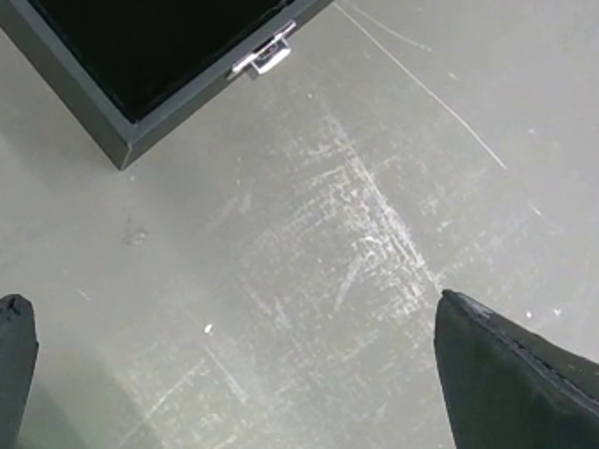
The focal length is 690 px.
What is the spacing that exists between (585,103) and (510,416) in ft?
1.036

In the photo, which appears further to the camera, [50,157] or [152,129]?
[50,157]

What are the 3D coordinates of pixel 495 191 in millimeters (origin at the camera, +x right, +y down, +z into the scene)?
(101, -17, 369)

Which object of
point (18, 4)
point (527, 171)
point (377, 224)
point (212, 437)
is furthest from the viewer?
point (527, 171)

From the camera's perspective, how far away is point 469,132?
0.366m

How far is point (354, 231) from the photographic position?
0.346 meters

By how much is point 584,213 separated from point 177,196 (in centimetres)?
21.8

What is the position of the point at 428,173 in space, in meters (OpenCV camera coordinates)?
(0.065, -0.026, 0.359)

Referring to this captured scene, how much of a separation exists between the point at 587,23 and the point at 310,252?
0.658 ft

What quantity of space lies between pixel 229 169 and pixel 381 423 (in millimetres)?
146

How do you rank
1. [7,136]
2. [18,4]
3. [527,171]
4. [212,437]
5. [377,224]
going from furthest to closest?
1. [527,171]
2. [377,224]
3. [212,437]
4. [7,136]
5. [18,4]

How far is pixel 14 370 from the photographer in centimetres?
13.1

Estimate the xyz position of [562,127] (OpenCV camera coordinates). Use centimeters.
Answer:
(14.0, -5.2, 38.2)

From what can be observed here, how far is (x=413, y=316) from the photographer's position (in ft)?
1.158

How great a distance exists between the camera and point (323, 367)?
0.339 meters

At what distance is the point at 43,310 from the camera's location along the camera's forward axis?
301mm

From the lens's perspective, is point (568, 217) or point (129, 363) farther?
point (568, 217)

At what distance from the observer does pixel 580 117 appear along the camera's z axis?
38.6 cm

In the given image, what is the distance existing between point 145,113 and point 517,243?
0.217 meters

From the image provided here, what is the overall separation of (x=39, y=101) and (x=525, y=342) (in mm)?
255

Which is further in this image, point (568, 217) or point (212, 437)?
point (568, 217)

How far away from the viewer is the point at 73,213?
30.6 cm

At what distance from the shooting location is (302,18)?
27.8 centimetres
